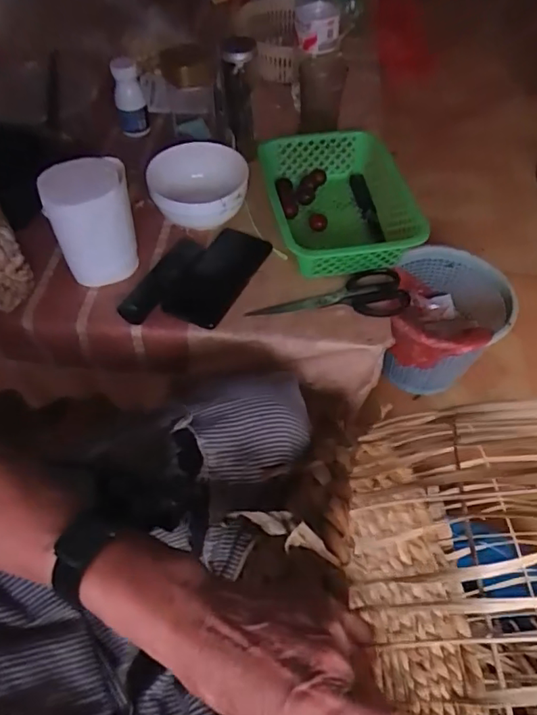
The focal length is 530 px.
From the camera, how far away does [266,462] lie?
1.627 ft

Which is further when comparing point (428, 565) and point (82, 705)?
point (428, 565)

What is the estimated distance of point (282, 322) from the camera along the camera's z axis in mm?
649

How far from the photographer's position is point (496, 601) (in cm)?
77.6

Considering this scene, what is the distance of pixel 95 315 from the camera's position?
0.653m

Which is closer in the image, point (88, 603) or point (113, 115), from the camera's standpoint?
point (88, 603)

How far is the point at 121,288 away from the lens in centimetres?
66.5

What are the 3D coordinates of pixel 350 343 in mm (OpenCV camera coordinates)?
(98, -16, 635)

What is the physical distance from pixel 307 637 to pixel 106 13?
1.144 metres

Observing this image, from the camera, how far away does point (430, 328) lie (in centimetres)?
104.0

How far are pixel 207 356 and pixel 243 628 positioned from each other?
39.7 cm

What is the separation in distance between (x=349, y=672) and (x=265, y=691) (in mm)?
50

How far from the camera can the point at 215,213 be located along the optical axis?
696 millimetres

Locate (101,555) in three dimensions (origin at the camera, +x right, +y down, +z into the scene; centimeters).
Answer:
(-10.5, 12.5, 33.6)

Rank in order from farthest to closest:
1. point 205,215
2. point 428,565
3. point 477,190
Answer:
point 477,190, point 428,565, point 205,215

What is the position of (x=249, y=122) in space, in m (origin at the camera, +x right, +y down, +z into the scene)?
(-0.030, -0.370, 0.840)

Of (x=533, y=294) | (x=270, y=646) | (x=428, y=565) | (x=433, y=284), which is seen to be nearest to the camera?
(x=270, y=646)

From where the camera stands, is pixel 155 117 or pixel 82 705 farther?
pixel 155 117

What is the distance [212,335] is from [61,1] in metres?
0.906

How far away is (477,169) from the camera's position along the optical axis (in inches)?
59.88

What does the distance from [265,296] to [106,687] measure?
443 millimetres

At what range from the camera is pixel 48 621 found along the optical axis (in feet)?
1.376

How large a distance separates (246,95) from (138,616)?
71.4 cm
